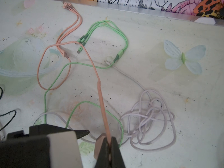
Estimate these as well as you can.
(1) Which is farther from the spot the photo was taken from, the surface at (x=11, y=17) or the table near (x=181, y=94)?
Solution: the surface at (x=11, y=17)
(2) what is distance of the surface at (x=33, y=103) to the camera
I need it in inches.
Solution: about 10 inches
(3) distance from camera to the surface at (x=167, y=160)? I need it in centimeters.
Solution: about 20 centimeters
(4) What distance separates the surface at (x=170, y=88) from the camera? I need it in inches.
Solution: about 9 inches
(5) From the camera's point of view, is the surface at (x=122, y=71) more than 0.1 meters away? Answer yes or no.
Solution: yes
